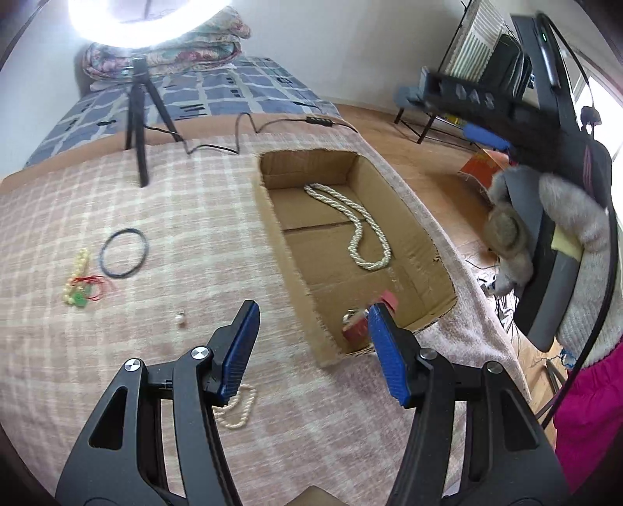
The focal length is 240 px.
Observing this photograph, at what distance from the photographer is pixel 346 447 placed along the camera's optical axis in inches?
6.47

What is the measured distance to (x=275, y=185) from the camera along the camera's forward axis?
0.331 m

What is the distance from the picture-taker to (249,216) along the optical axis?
30.2cm

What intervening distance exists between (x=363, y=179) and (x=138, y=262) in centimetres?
32.9

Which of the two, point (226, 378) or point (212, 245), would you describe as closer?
point (226, 378)

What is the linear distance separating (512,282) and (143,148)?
0.456 m

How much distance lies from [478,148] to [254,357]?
3.306 m

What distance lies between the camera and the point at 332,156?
0.337 meters

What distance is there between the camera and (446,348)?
0.246m

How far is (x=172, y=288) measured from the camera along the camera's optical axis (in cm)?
21.8

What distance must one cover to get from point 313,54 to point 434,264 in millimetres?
1660

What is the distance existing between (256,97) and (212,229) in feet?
1.776

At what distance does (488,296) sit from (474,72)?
1.776 m

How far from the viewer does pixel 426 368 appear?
6.8 centimetres

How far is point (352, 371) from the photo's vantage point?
0.214 m

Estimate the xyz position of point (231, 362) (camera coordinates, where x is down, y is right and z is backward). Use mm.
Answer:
(42, -29, -75)

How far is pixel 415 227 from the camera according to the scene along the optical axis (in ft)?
0.946

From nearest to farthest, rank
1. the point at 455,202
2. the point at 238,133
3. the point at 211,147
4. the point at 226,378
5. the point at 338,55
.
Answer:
the point at 226,378 < the point at 211,147 < the point at 238,133 < the point at 455,202 < the point at 338,55

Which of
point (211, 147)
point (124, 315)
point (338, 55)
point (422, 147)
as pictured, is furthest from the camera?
point (422, 147)

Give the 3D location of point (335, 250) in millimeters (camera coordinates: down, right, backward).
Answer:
(7, 29, -297)

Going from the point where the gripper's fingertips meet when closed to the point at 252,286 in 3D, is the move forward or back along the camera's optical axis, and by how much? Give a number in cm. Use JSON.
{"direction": "forward", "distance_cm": 11.4}

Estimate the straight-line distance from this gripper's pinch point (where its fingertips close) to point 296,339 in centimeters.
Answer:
11.0

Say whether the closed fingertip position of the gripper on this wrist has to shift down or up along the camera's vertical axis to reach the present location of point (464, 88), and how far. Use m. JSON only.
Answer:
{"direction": "up", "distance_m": 0.118}

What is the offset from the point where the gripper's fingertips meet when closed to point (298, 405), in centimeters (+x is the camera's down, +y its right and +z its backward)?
(11.1, -1.2, -5.3)

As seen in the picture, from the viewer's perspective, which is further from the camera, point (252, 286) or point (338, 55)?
point (338, 55)

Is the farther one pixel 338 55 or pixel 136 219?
pixel 338 55

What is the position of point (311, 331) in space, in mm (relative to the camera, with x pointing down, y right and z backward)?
(75, -1, -200)
